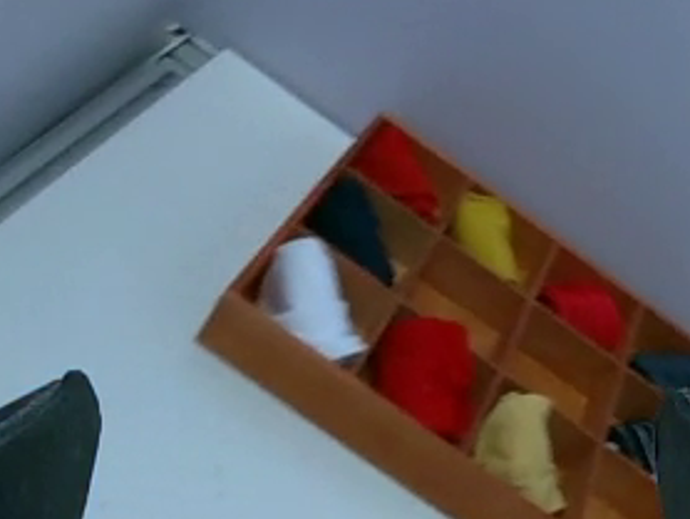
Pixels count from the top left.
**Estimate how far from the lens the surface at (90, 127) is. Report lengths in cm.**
69.8 cm.

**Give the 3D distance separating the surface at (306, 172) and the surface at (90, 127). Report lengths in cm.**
16.1 cm.

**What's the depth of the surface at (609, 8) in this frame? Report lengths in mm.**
673 mm.

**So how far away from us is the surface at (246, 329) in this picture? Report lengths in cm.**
57.9 cm.

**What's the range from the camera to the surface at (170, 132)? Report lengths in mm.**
715 mm.

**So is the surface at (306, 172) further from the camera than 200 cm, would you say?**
No.

